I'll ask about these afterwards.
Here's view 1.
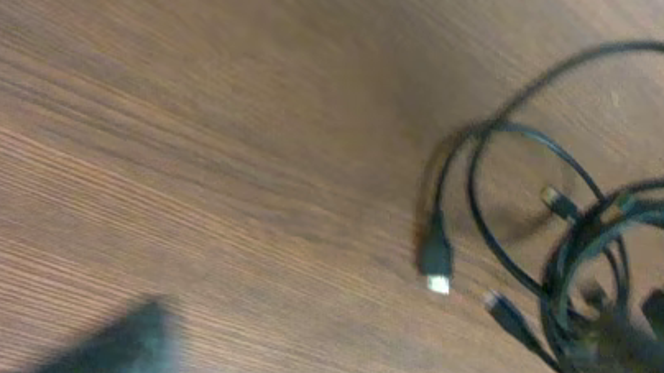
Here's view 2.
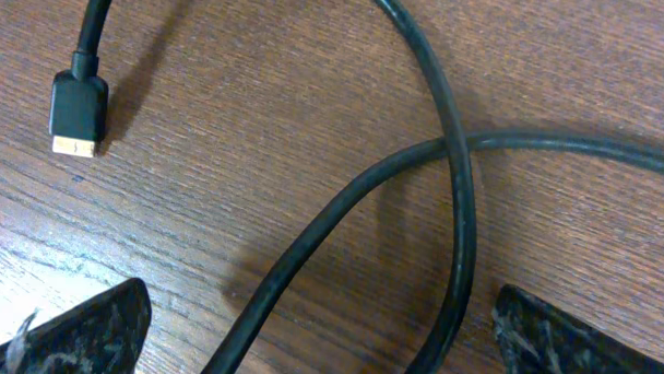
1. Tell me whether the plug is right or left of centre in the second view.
left
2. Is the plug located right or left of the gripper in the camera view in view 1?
right
